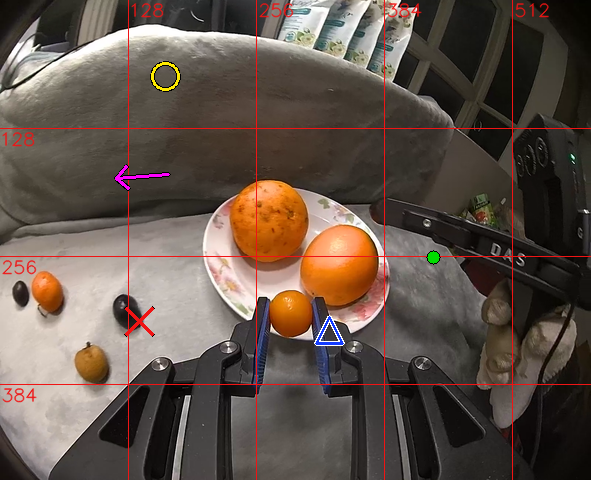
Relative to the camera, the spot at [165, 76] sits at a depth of 0.122m.
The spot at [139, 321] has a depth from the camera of 0.142m.
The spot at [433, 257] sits 0.297m from the camera.
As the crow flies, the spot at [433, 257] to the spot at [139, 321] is 0.372m.
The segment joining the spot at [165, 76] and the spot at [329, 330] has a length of 0.209m.
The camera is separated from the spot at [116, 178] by 0.165m.
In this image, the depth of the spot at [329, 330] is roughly 0.090m.
